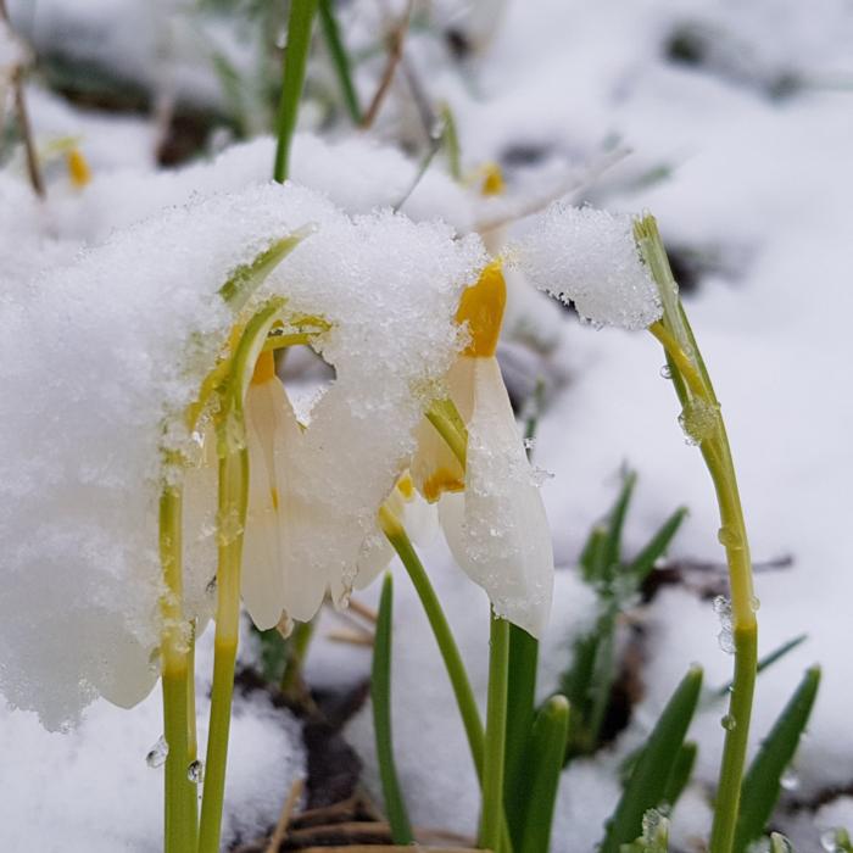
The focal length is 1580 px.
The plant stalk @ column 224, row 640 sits 137mm from the camera.
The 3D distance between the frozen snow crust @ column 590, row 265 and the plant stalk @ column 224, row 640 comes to 48mm.
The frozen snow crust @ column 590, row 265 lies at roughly 148mm from the camera.
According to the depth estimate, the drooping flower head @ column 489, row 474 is 145mm from the camera.
